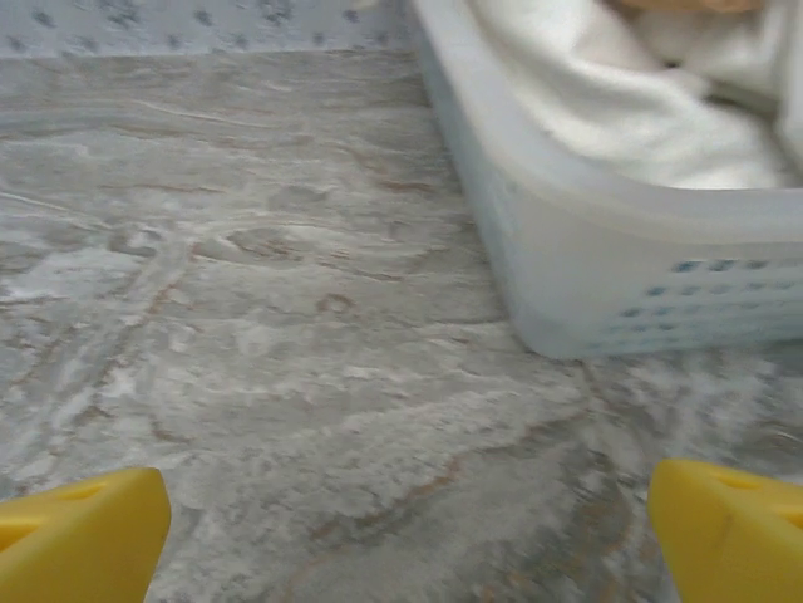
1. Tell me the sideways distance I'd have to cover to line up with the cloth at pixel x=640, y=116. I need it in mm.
Right: 72 mm
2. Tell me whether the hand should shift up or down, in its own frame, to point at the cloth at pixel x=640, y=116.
Up
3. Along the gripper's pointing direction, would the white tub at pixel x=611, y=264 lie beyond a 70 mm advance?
No
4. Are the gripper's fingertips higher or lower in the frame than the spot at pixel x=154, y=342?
Lower
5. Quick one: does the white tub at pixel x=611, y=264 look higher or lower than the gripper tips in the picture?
Higher
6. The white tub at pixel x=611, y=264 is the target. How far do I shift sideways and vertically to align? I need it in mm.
Right: 54 mm; up: 26 mm
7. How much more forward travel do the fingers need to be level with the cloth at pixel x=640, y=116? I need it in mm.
90 mm
